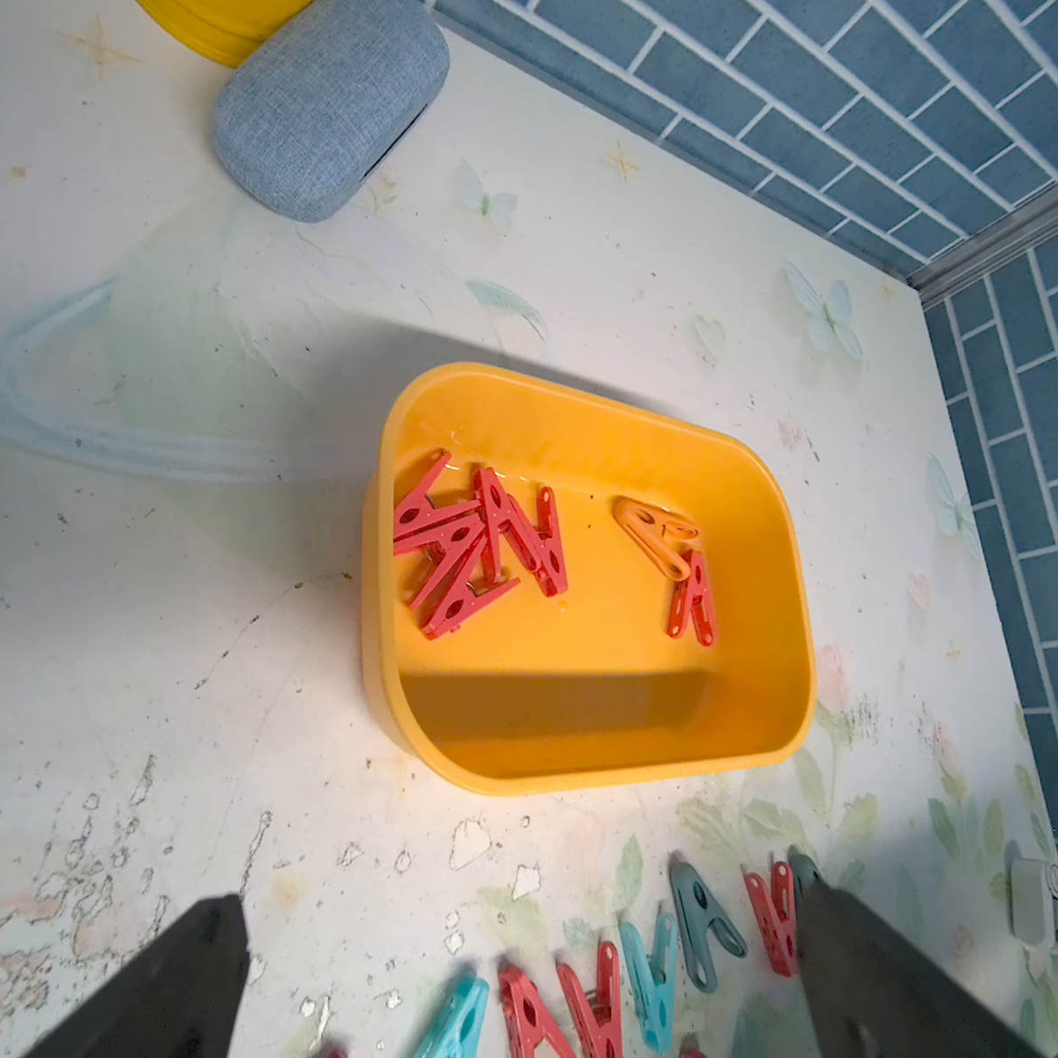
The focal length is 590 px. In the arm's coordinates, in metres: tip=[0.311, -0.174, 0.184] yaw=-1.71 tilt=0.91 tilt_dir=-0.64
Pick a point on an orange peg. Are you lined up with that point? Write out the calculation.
Orange peg: pixel (653, 537)
Going straight down, the gripper lands at: (288, 813)
Gap right in the image ≈ 0.192 m
Gap up in the image ≈ 0.139 m
Image right, in the arm's axes = (cos(yaw), sin(yaw)) = (cos(-1.71), sin(-1.71)) = (-0.139, -0.990)
Image up, in the arm's axes = (-sin(yaw), cos(yaw)) = (0.990, -0.139)
Move = gap right · image right + gap up · image up = 0.192 · (-0.139, -0.990) + 0.139 · (0.990, -0.139) = (0.111, -0.209) m
Goal = tip + move = (0.311, -0.174) + (0.111, -0.209) = (0.422, -0.383) m
Length of the move = √(0.111² + (-0.209)²) = 0.237 m
Lined up (within 0.02 m)? 0.237 ≥ 0.02, so no
